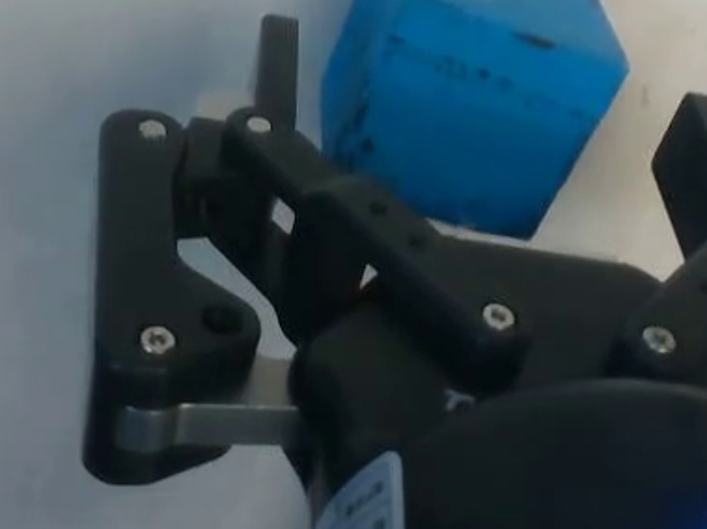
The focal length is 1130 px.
1. Now find how far the point at 681,375 is from the blue cube at 467,71. (Unit: centimeters) Roughly is fine.
10 centimetres.
2. Which is closer to the camera if you compare the blue cube at 467,71 and the point at 429,356?
The point at 429,356.
3. How far does the camera sit from the point at 131,105 (centimeters)? Roughly is fine.
28 centimetres.
4. What is the direct line distance between the point at 562,246 and the point at 482,347 (centimeters)? Roughly is fine.
18 centimetres.
5. Checking: how far is the point at 140,503 from the point at 357,485 (centimeters)? Roughly is fine.
26 centimetres.
